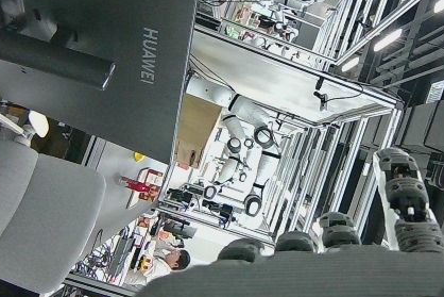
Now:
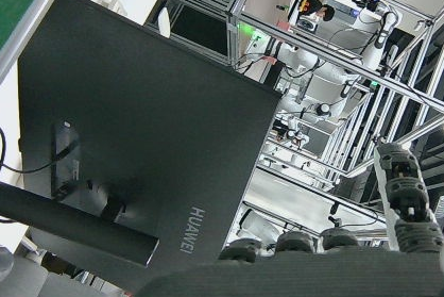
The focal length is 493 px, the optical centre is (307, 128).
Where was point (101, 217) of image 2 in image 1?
[51, 42]
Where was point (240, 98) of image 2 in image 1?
out of view
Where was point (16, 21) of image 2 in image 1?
out of view
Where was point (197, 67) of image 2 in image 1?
out of view
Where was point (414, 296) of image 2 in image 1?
on the gripper
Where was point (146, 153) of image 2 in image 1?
out of view
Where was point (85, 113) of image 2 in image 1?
out of view
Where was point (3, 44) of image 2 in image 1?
out of view
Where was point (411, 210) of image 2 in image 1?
on the gripper
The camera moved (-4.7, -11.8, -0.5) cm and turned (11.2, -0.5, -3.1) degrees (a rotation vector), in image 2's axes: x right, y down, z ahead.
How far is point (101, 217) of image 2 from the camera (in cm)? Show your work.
Match in image 1: (51, 42)
Lens distortion: small
Corrected for the turn = (51, 42) rotated by (-11.2, 0.5, 3.1) degrees = (63, 126)
Shift in y = 126 - 217 = -91 px
Pixels from centre = 126 - 128 = -2 px
Depth = (focal length · move down - pixels from centre · move ahead) / shift = (493 · (-11.8) - (-2) · (-0.5)) / (-91) = (-5817.4 - 1) / (-91) = -5818.4 / (-91) = 63.9 cm
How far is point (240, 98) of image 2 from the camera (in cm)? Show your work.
Match in image 1: out of view, so can't triangulate
Depth ≈ 54.0 cm
